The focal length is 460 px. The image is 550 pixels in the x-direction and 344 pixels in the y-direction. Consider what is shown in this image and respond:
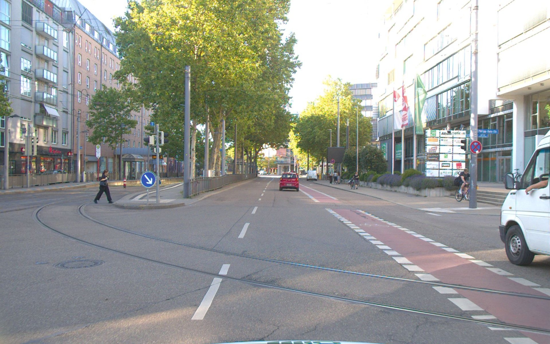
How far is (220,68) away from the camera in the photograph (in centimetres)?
2708

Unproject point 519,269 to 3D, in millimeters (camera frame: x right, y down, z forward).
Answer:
(3989, 1589, 7697)

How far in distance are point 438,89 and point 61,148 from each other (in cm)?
5124

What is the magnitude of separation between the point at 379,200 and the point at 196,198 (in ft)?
34.2

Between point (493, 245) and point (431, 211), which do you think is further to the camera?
point (431, 211)

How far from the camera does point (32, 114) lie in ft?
190

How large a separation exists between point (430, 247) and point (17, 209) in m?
15.8

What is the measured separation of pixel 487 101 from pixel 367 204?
2482 cm

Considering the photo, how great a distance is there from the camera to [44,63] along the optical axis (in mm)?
60690

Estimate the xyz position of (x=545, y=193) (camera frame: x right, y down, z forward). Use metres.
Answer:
(4.27, 0.37, 7.42)

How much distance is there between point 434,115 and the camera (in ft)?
167

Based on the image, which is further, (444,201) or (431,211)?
(444,201)

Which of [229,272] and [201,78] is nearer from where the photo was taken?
[229,272]

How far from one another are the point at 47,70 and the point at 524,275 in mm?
63510

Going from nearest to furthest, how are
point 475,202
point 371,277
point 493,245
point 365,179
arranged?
point 371,277 < point 493,245 < point 475,202 < point 365,179

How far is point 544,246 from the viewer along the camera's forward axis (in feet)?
24.5

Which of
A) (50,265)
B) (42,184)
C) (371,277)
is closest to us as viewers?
(371,277)

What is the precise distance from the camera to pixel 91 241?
10209mm

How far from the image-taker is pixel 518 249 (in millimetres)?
8220

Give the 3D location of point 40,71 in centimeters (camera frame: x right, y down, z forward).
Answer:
(-3032, -1180, 5873)

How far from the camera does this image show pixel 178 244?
985 cm

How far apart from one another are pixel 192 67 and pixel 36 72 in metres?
42.2

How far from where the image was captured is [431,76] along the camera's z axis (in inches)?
2059
